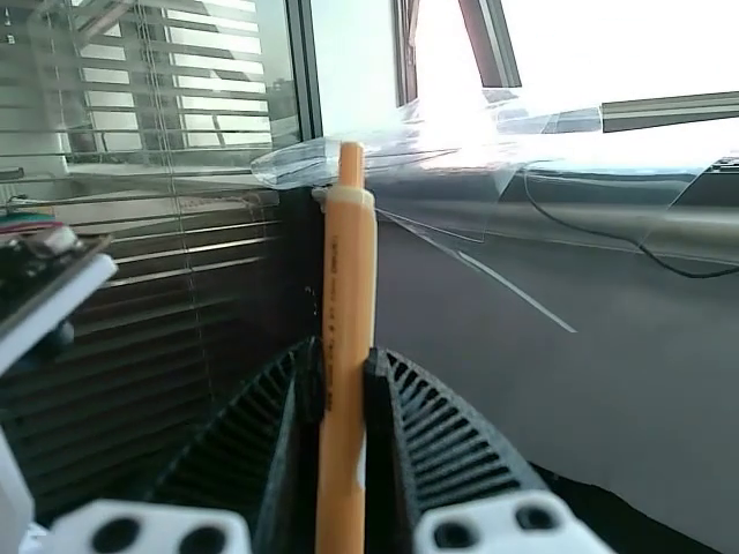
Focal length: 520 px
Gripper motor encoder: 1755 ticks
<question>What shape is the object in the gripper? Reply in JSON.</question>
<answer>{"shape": "long, thin cylinder"}</answer>
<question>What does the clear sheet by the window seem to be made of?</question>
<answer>It seems to be made of thin transparent plastic.</answer>
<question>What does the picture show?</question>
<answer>A gripper with black ribbed fingers holds an orange pen-like object upright near a window, with blinds on the left and clear plastic sheeting behind.</answer>
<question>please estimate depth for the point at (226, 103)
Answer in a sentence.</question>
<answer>It's 608 mm away.</answer>
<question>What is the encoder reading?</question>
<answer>1755 ticks</answer>
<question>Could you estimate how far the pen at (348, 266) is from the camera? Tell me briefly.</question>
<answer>Depth: 130 mm.</answer>
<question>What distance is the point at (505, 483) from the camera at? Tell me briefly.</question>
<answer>Roughly 87 mm from the viewpoint.</answer>
